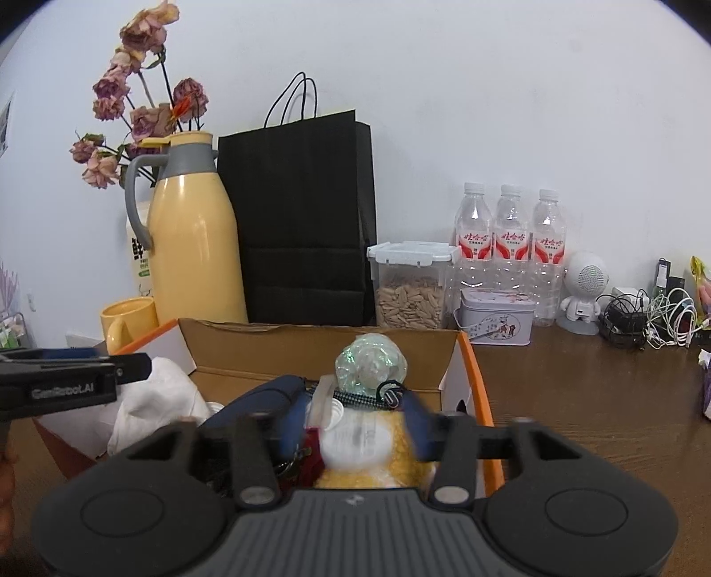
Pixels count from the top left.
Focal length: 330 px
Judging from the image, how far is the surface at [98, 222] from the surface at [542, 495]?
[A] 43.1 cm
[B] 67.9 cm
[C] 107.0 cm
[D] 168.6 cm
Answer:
C
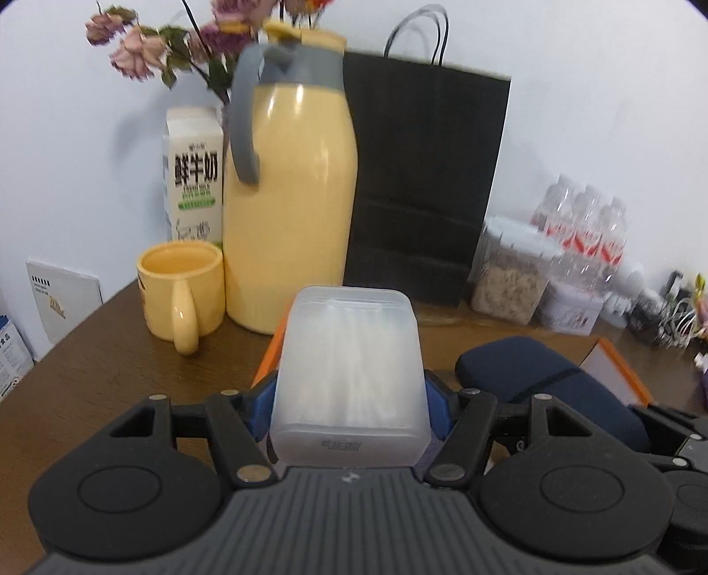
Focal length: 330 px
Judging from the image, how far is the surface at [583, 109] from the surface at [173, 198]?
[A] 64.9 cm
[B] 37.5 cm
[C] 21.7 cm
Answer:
A
